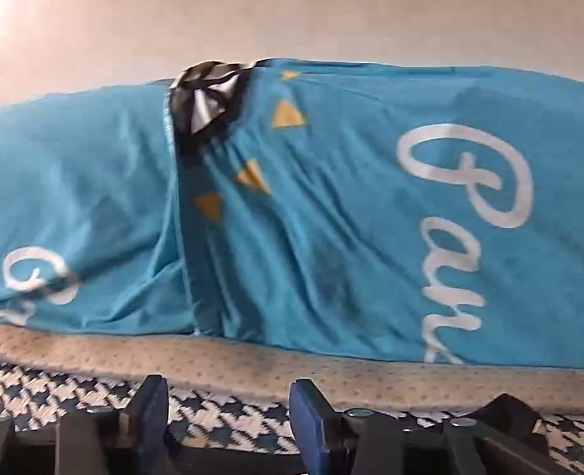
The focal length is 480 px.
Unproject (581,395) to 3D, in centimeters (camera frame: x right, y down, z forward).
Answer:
(17.6, 8.8, 23.8)

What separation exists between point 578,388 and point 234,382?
0.685 feet

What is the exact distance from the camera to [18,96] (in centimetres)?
37.2

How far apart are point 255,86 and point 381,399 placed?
0.196 m

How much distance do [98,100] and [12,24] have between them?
0.513ft

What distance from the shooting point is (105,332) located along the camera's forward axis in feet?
0.975

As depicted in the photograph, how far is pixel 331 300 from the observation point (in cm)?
28.0

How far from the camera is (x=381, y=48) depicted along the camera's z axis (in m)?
0.324

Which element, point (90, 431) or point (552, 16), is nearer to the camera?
point (90, 431)

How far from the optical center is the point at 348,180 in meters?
0.271

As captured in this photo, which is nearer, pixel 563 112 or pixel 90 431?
pixel 90 431

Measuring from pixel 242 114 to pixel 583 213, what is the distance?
0.215 meters

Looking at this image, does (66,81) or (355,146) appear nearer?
(355,146)

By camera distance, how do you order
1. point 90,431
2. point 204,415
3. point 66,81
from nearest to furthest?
point 90,431 → point 204,415 → point 66,81

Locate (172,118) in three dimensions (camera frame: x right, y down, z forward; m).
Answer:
(-0.070, -0.073, 0.277)

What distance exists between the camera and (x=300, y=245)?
278mm

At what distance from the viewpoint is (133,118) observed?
290 mm

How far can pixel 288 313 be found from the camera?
0.936 feet

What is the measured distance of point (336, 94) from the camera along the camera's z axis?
276mm

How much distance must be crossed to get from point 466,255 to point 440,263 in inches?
0.65

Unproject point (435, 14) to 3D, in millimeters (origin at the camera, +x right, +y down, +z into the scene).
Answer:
(107, -160, 308)

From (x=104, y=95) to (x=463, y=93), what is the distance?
234 mm

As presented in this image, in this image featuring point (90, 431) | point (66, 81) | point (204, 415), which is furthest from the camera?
point (66, 81)
